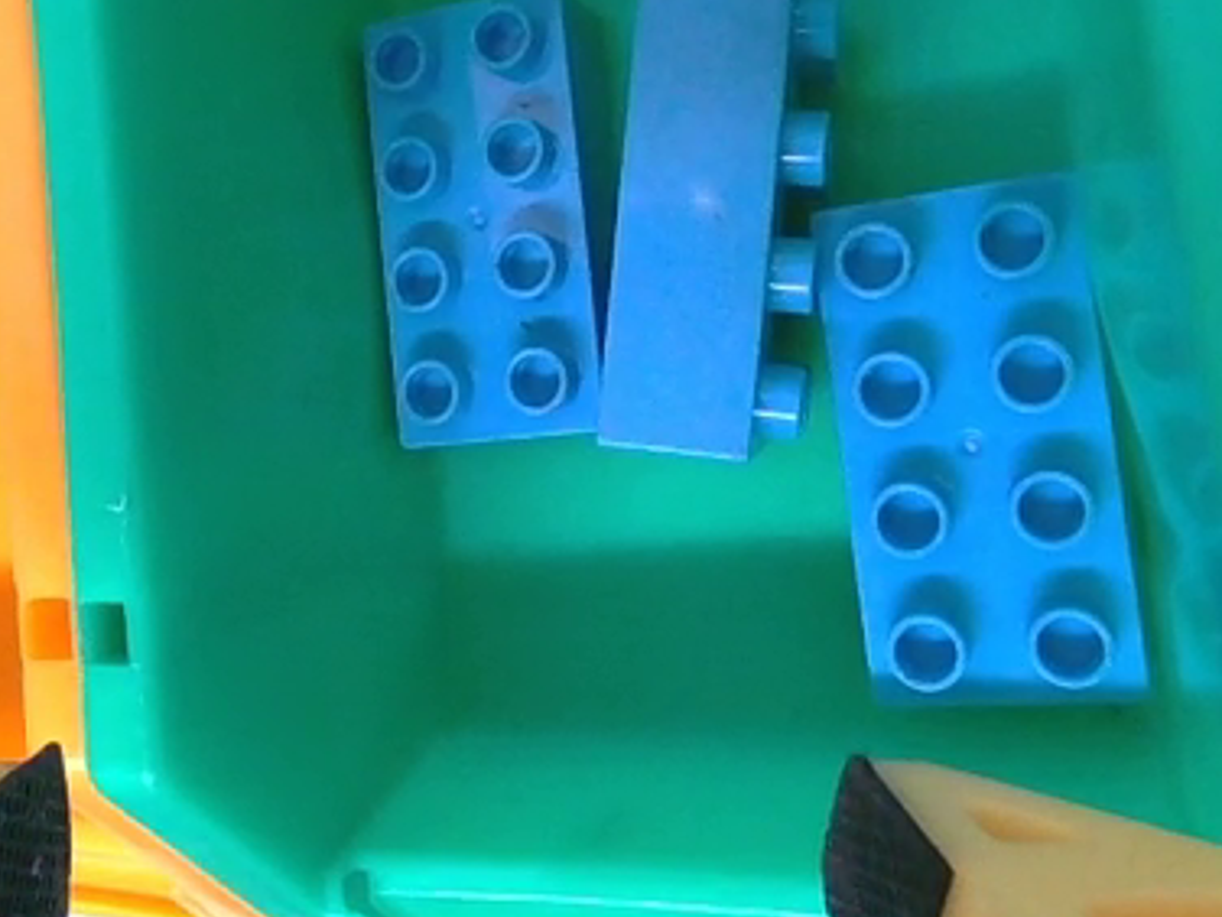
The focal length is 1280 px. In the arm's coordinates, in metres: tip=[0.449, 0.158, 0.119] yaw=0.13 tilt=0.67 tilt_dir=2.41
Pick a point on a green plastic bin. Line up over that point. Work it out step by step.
Green plastic bin: at (511, 704)
Spot straight below the gripper: (761, 610)
Offset right in the picture ≈ -0.039 m
Offset up in the picture ≈ -0.017 m
Picture right, in the arm's axes = (cos(yaw), sin(yaw)) = (cos(0.13), sin(0.13)) = (0.992, 0.130)
Picture up, in the arm's axes = (-sin(yaw), cos(yaw)) = (-0.130, 0.992)
Move = offset right × picture right + offset up × picture up = -0.039 × (0.992, 0.130) + (-0.017) × (-0.130, 0.992) = (-0.036, -0.022) m
New position = tip + move = (0.449, 0.158) + (-0.036, -0.022) = (0.413, 0.136) m
Distance to move = √((-0.036)² + (-0.022)²) = 0.042 m
Lined up before the move (within 0.02 m)? 0.042 ≥ 0.02, so no
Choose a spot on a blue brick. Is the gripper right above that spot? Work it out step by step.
Blue brick: at (996, 580)
Spot straight below the gripper: (761, 610)
Offset right in the picture ≈ 0.032 m
Offset up in the picture ≈ 0.009 m
Picture right, in the arm's axes = (cos(yaw), sin(yaw)) = (cos(0.13), sin(0.13)) = (0.992, 0.130)
Picture up, in the arm's axes = (-sin(yaw), cos(yaw)) = (-0.130, 0.992)
Move = offset right × picture right + offset up × picture up = 0.032 × (0.992, 0.130) + 0.009 × (-0.130, 0.992) = (0.031, 0.013) m
New position = tip + move = (0.449, 0.158) + (0.031, 0.013) = (0.480, 0.171) m
Distance to move = √(0.031² + 0.013²) = 0.034 m
Lined up (within 0.02 m)? 0.034 ≥ 0.02, so no
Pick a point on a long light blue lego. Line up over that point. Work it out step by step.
Long light blue lego: at (476, 131)
Spot straight below the gripper: (761, 610)
Offset right in the picture ≈ -0.035 m
Offset up in the picture ≈ 0.069 m
Picture right, in the arm's axes = (cos(yaw), sin(yaw)) = (cos(0.13), sin(0.13)) = (0.992, 0.130)
Picture up, in the arm's axes = (-sin(yaw), cos(yaw)) = (-0.130, 0.992)
Move = offset right × picture right + offset up × picture up = -0.035 × (0.992, 0.130) + 0.069 × (-0.130, 0.992) = (-0.044, 0.064) m
New position = tip + move = (0.449, 0.158) + (-0.044, 0.064) = (0.405, 0.222) m
Distance to move = √((-0.044)² + 0.064²) = 0.078 m
Lined up before the move (within 0.02 m)? 0.078 ≥ 0.02, so no
